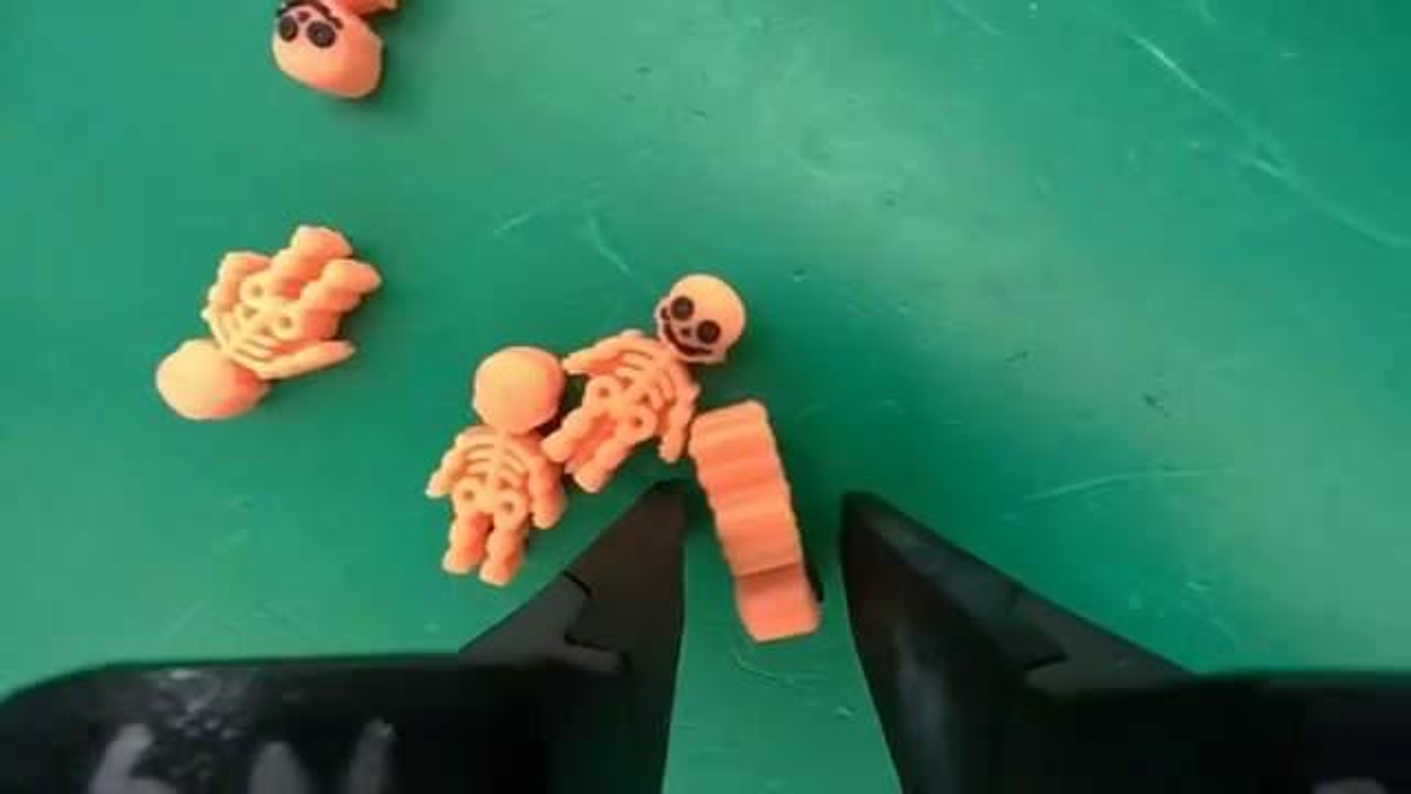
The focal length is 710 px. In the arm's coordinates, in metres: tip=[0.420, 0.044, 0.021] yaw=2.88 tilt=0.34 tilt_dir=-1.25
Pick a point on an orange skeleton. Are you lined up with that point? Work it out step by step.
Orange skeleton: pixel (640, 395)
Going straight down, the gripper lands at: (780, 519)
Gap right in the picture ≈ -0.017 m
Gap up in the picture ≈ 0.020 m
Picture right, in the arm's axes = (cos(yaw), sin(yaw)) = (cos(2.88), sin(2.88)) = (-0.966, 0.259)
Picture up, in the arm's axes = (-sin(yaw), cos(yaw)) = (-0.259, -0.966)
Move = gap right × picture right + gap up × picture up = -0.017 × (-0.966, 0.259) + 0.020 × (-0.259, -0.966) = (0.011, -0.024) m
New position = tip + move = (0.420, 0.044) + (0.011, -0.024) = (0.431, 0.020) m
Distance to move = √(0.011² + (-0.024)²) = 0.026 m
Lined up (within 0.02 m)? 0.026 ≥ 0.02, so no
